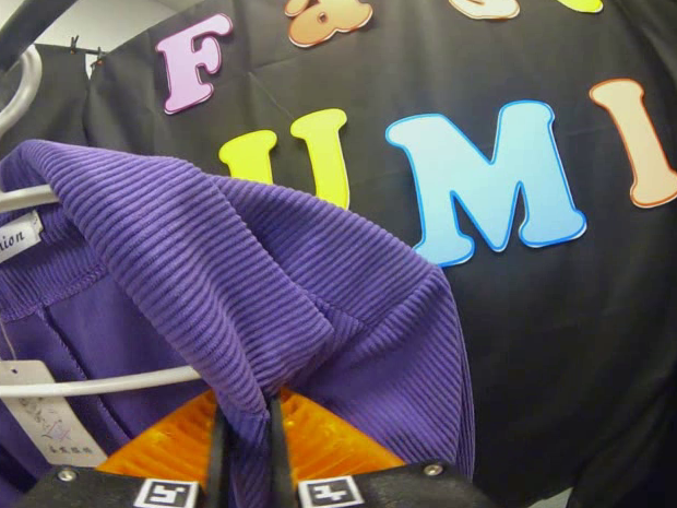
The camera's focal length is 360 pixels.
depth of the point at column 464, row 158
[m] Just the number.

0.599

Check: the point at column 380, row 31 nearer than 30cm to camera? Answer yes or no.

No.

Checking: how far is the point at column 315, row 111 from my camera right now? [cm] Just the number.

70.1

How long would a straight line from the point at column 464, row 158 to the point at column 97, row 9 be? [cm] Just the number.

241.9

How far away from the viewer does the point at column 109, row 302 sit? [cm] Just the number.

12.5

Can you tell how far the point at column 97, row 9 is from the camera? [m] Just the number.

1.303

